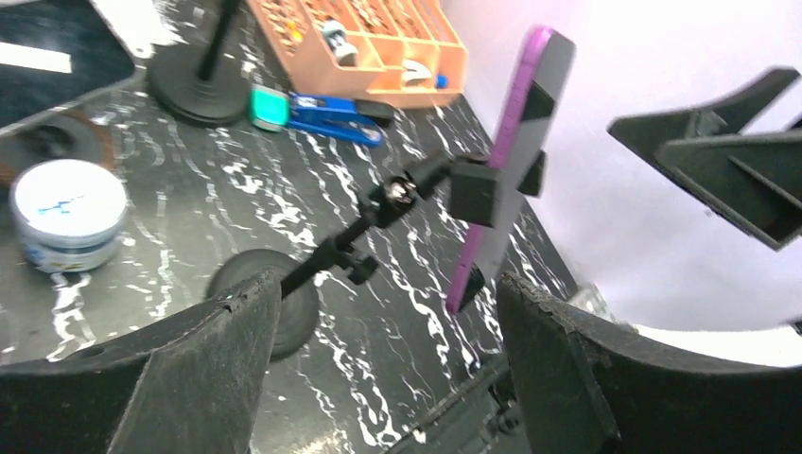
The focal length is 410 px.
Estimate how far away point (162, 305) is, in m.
0.355
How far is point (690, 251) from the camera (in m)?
0.662
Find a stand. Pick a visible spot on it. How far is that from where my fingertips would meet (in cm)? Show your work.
Where the fingertips would meet: pixel (387, 279), depth ≈ 14.9 cm
Stand: pixel (199, 85), depth ≈ 45.5 cm
Ahead = object depth - fingertip depth = 45.5 - 14.9 = 30.6 cm
Right of the fingertips ≈ -21.6 cm
Down from the fingertips ≈ -18.1 cm
Total distance = √(ahead² + right² + down²) = √(30.6² + (-21.6)² + (-18.1)²) = 41.6 cm
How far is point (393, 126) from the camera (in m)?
0.659
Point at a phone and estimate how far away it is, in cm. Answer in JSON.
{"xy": [547, 52], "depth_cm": 16.8}
